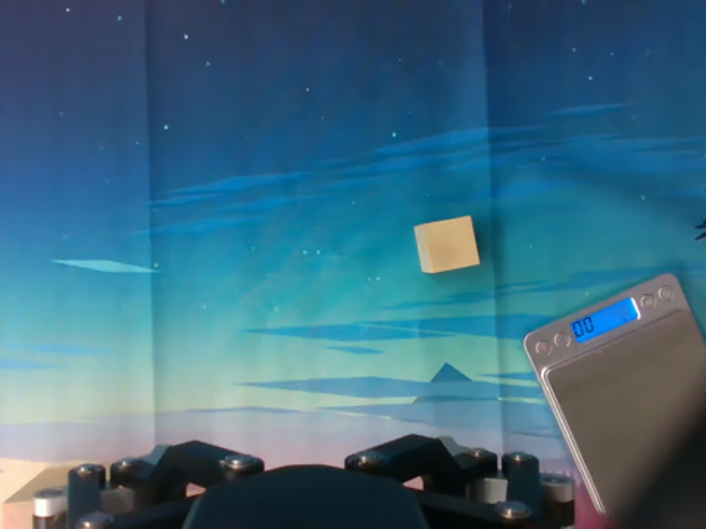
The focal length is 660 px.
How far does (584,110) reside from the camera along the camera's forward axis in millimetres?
433

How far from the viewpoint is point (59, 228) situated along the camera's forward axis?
0.41 m

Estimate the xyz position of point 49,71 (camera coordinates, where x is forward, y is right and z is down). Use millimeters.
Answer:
(408, -191, -121)

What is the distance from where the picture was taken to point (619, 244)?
436 mm

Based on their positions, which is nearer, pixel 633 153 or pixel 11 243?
pixel 11 243

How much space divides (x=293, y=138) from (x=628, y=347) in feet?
0.81

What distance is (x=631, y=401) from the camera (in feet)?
1.41

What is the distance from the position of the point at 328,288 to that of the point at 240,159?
100 mm

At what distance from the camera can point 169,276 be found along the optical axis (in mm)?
415

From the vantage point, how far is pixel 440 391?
42.9 centimetres

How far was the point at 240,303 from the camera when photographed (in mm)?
419

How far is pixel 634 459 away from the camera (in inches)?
16.96

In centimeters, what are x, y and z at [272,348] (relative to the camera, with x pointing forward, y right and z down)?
(42.1, -5.1, 5.4)

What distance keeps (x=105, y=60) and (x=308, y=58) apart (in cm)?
12.8

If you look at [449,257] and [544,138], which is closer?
[449,257]

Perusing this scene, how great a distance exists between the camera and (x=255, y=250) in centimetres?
41.9

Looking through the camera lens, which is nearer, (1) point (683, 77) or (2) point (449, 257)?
(2) point (449, 257)

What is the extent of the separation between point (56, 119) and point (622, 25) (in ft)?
1.19

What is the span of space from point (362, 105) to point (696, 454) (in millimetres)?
306

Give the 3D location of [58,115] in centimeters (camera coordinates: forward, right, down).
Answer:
(40.9, -18.5, -9.4)

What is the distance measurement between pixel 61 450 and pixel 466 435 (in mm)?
257
